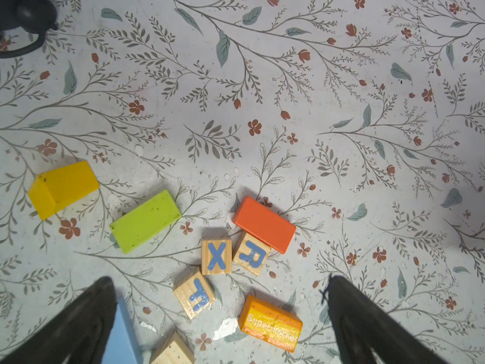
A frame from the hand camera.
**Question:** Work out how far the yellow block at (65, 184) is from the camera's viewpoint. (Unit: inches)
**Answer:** 7.9in

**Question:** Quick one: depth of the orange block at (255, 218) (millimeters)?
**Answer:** 228mm

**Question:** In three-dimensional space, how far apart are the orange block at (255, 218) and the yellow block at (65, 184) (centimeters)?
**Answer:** 17.7cm

